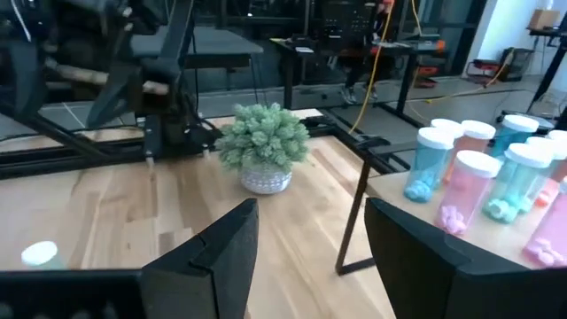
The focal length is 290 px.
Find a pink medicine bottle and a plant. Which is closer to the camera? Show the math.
Pink medicine bottle: pixel (479, 132), depth ≈ 24.5 cm
Plant: pixel (262, 141), depth ≈ 41.7 cm
Compare the depths: 24.5 < 41.7
Answer: pink medicine bottle
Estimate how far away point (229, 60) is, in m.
0.926
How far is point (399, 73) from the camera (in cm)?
353.0
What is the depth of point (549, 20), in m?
2.731
